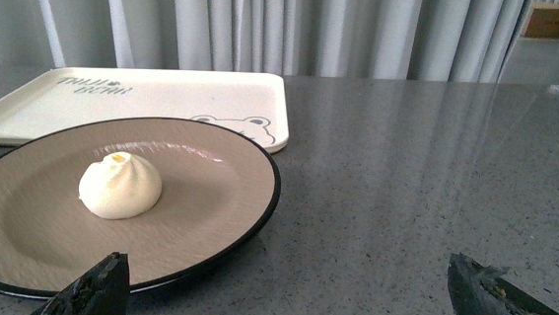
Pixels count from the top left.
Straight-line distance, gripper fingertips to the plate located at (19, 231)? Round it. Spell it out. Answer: Twenty-three centimetres
